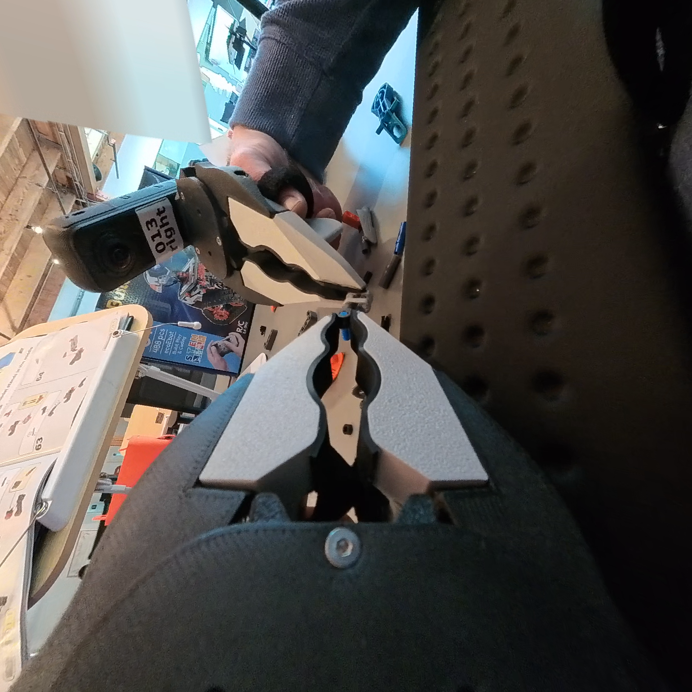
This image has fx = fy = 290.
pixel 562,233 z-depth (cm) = 9.8
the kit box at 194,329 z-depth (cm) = 49.7
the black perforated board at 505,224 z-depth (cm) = 11.7
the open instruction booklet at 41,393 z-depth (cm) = 33.7
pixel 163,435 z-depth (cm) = 182.7
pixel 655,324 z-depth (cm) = 7.5
